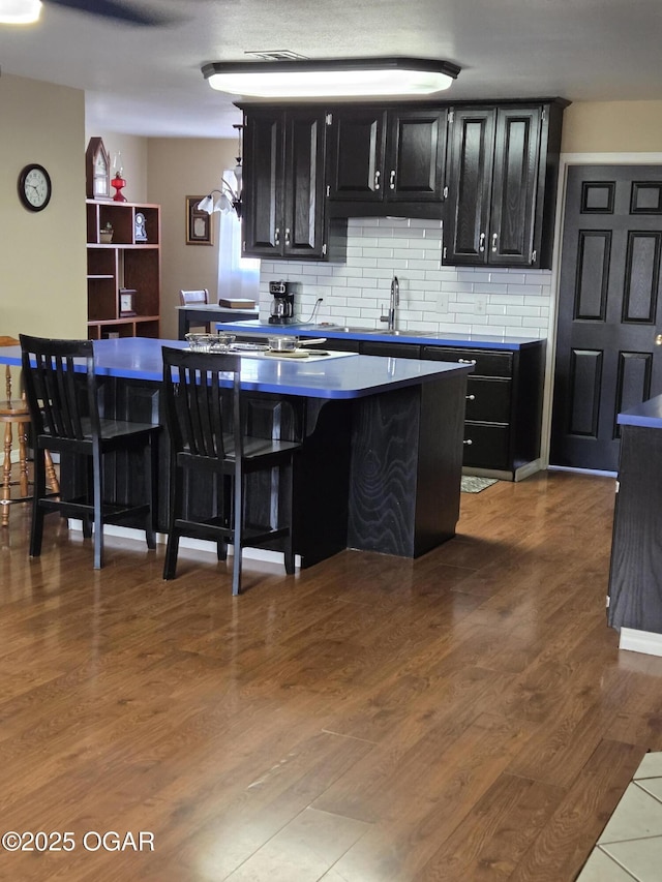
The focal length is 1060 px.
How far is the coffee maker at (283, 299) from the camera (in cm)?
766.4
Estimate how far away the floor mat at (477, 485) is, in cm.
668.8
